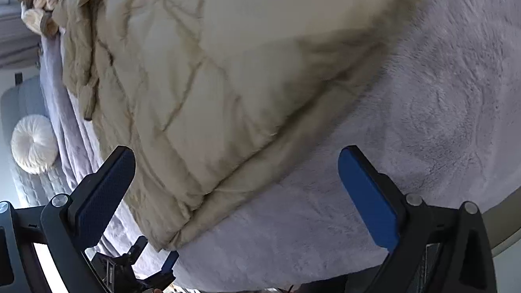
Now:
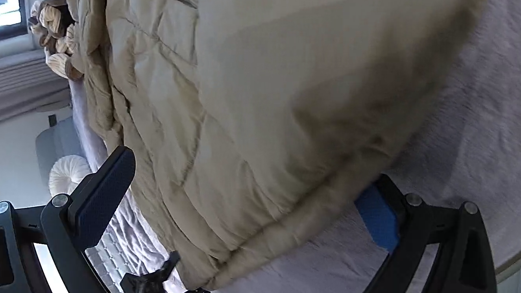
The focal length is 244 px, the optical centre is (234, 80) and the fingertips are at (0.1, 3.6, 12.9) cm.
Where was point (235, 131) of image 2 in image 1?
[234, 69]
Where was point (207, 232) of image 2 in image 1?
[185, 176]
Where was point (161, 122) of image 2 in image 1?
[149, 72]
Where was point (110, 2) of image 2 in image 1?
out of view
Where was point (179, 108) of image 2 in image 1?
[177, 55]
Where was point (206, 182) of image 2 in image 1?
[195, 120]
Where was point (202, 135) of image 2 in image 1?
[196, 78]
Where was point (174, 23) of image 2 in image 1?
out of view
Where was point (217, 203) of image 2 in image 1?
[204, 140]
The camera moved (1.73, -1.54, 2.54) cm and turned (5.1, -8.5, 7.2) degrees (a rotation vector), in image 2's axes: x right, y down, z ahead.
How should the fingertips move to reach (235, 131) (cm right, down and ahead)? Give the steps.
Same point in image 1: (234, 69)
Lens distortion: small
Corrected for the turn = (234, 69) rotated by (-5.1, 8.5, -7.2) degrees = (270, 89)
Disparity in y = 89 - 131 = -42 px
Pixels from centre = 89 - 80 = 9 px
Depth = (focal length * move down - pixels from centre * move ahead) / disparity = (244 * (-1.54) - 9 * 2.54) / (-42) = (-375.76 - 22.86) / (-42) = -398.62 / (-42) = 9.5 cm
Right of the camera = (x - centre x) * depth / focal length = (235 - 234) * 9.5 / 244 = 0.0 cm
Down from the camera = (y - centre y) * depth / focal length = (131 - 80) * 9.5 / 244 = 2.0 cm
From the fingertips = (right, down, depth) - fingertips = (0.0, 2.0, 9.5) - (0.1, 3.6, 12.9) = (-0.1, -1.6, -3.4) cm
Would the fingertips close on that exact spot? no
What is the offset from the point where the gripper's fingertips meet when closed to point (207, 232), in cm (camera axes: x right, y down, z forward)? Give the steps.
Same point in image 1: (185, 176)
Lens distortion: too large to triangulate
Estimated depth ≈ 14.5 cm
Right of the camera ≈ -1.8 cm
Down from the camera ≈ 10.6 cm
From the fingertips = (right, down, depth) - fingertips = (-1.8, 10.6, 14.5) - (0.1, 3.6, 12.9) = (-1.9, 7.0, 1.6) cm
Would the fingertips close on that exact spot? no
